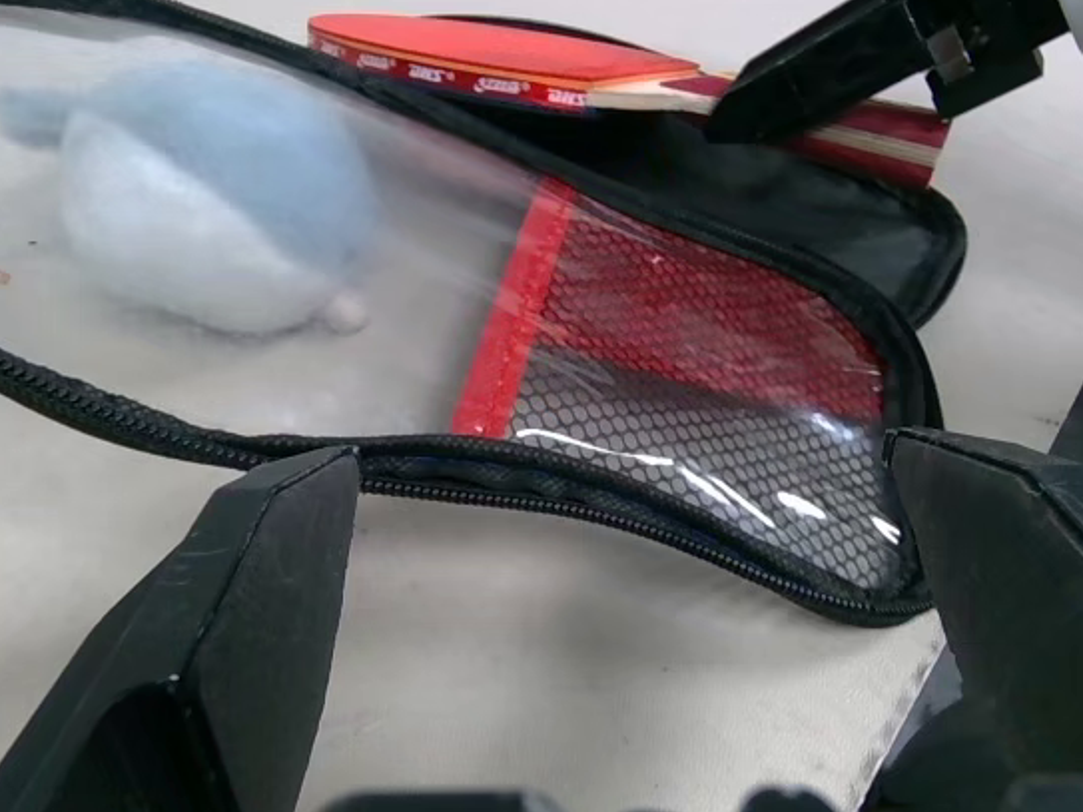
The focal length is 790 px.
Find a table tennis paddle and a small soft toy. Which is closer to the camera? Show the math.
Table tennis paddle: at (505, 64), depth ≈ 25.1 cm
Small soft toy: at (218, 194), depth ≈ 18.1 cm
Comparison: 18.1 < 25.1
Answer: small soft toy
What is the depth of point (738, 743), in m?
0.149
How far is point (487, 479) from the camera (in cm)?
12.8
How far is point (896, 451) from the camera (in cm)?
10.5
